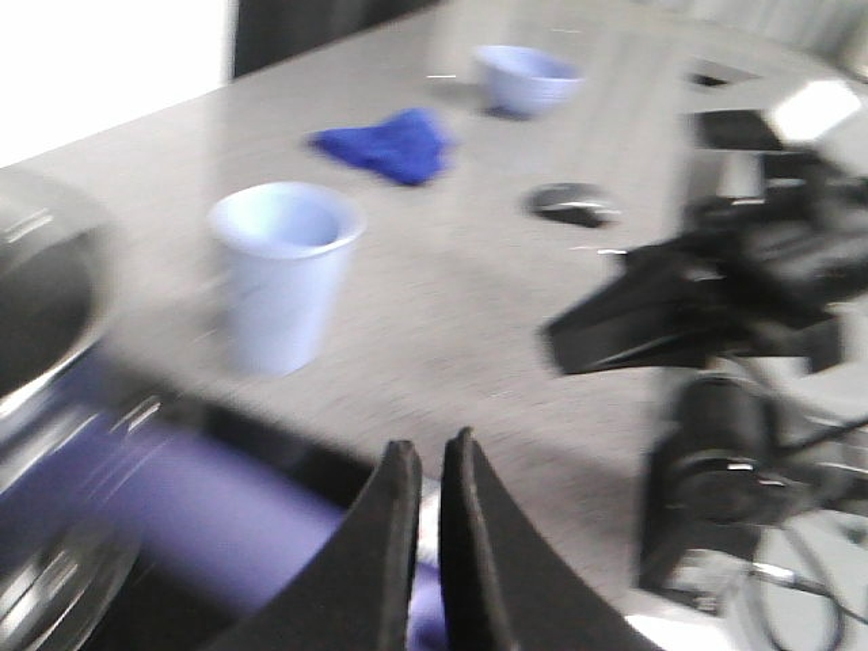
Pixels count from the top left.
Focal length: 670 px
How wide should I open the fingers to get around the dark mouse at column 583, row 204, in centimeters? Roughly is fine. 5 cm wide.
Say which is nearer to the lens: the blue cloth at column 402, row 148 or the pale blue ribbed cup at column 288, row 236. It looks like the pale blue ribbed cup is nearer.
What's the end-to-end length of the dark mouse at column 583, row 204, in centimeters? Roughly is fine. About 10 cm, I think.
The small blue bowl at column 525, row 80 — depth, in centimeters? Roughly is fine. Roughly 95 cm from the viewpoint.
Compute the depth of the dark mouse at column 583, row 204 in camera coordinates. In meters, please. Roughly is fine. The depth is 0.74 m.
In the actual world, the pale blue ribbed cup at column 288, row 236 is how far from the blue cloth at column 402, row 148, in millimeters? About 342 mm, straight-line.
